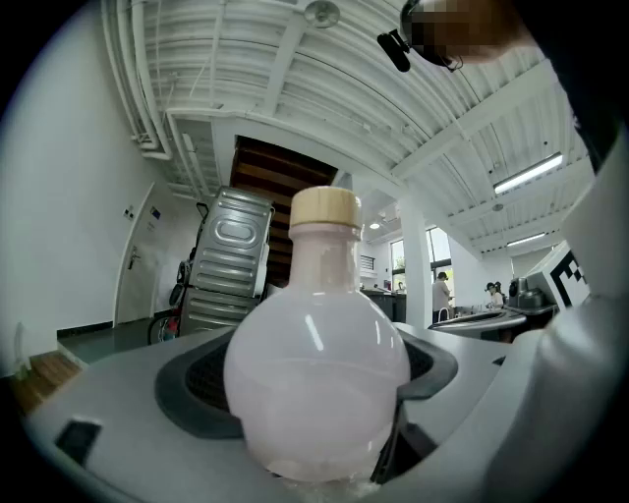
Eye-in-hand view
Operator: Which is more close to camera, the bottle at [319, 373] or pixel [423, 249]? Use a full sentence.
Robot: Depth-wise, of the bottle at [319, 373] and pixel [423, 249], the nearer is the bottle at [319, 373].
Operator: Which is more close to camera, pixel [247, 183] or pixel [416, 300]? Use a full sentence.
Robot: Depth-wise, of pixel [247, 183] and pixel [416, 300], the nearer is pixel [416, 300].
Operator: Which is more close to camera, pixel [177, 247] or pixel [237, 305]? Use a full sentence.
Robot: Depth-wise, of pixel [177, 247] and pixel [237, 305], the nearer is pixel [237, 305].
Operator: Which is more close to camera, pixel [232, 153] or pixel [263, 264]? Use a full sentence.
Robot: Depth-wise, of pixel [232, 153] and pixel [263, 264], the nearer is pixel [263, 264].
